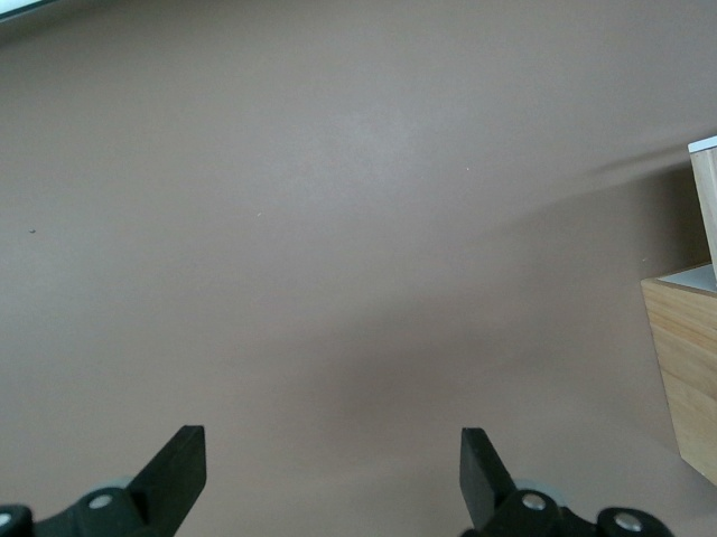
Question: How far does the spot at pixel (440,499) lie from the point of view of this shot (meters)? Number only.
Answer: 0.612

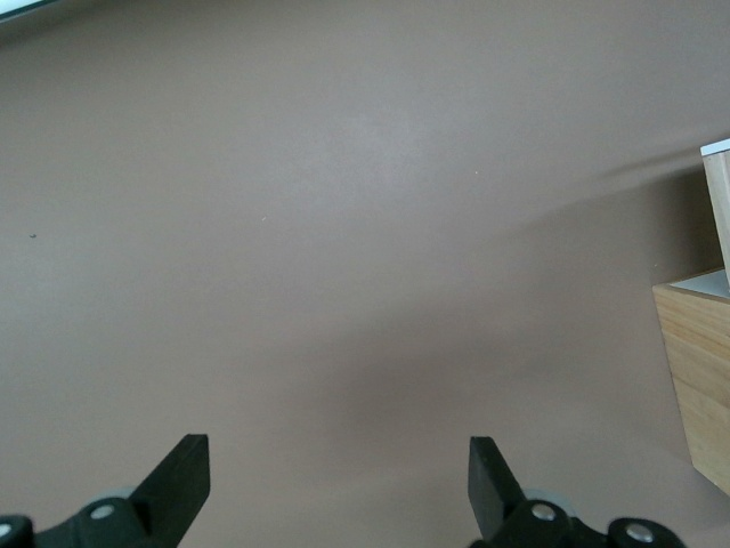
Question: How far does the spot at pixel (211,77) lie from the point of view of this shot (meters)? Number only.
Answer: 0.550

